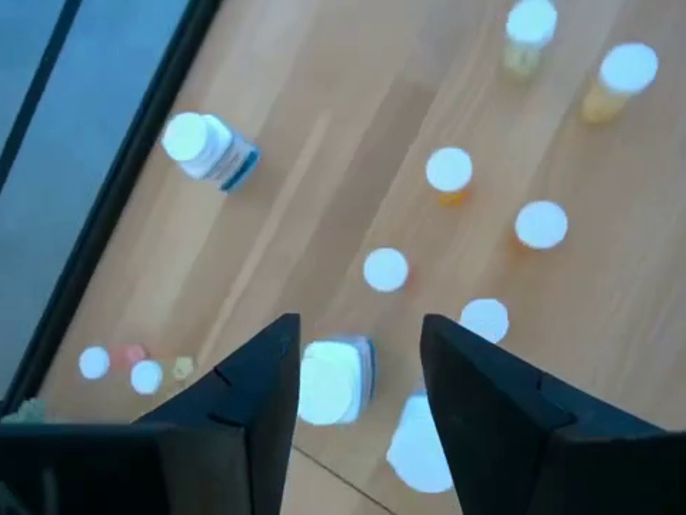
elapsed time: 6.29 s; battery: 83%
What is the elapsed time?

6.29 s

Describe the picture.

A black two-fingered gripper hovers over a wooden surface with several white-capped bottles standing on it.

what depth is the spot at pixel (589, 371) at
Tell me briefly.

Depth: 31 cm.

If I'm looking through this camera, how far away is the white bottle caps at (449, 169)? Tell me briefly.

28 cm from the camera.

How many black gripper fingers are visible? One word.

Two

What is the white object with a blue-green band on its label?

It is a white bottle with a white cap.

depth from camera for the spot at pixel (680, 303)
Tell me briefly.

Its depth is about 34 cm.

